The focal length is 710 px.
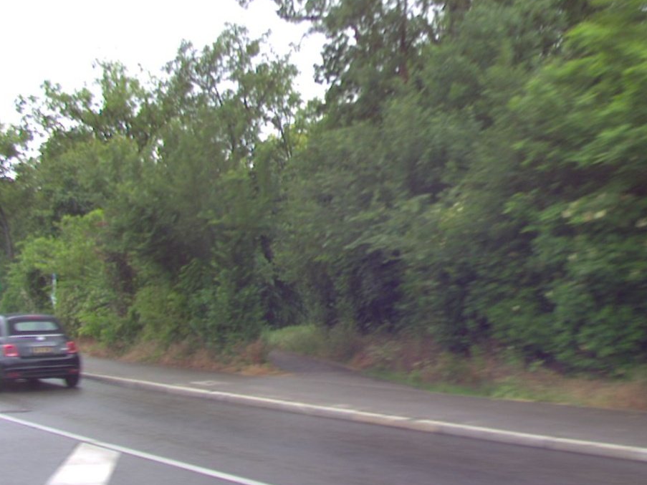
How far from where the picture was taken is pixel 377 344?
19.6 m

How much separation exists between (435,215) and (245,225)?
436 cm

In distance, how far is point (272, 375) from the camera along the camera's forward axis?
15636 mm

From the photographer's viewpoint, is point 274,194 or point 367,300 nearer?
point 274,194

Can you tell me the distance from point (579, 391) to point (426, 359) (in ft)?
14.4

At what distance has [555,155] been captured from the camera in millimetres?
12095

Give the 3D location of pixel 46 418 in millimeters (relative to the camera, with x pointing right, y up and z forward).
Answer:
(-3938, -2454, 10347)

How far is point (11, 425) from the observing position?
987 cm

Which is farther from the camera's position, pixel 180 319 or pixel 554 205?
pixel 180 319

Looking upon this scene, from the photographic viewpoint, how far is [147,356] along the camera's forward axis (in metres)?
20.5

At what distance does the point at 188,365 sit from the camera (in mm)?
18591

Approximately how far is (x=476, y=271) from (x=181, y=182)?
8.28 m

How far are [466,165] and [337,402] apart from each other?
23.4ft

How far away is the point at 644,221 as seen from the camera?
1110 centimetres

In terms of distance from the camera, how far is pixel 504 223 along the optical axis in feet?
44.4

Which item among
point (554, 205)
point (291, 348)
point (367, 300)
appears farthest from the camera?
point (291, 348)

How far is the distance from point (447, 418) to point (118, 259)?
16117mm

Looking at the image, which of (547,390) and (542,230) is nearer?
(547,390)

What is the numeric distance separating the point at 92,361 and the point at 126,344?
869 cm

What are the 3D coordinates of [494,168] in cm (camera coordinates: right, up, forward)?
(320, 133, 1328)

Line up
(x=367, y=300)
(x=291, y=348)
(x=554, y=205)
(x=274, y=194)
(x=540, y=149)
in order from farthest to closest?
(x=291, y=348)
(x=367, y=300)
(x=274, y=194)
(x=554, y=205)
(x=540, y=149)

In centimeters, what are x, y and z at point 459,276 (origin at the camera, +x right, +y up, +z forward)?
(272, -65, 1404)

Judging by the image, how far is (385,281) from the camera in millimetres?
17998
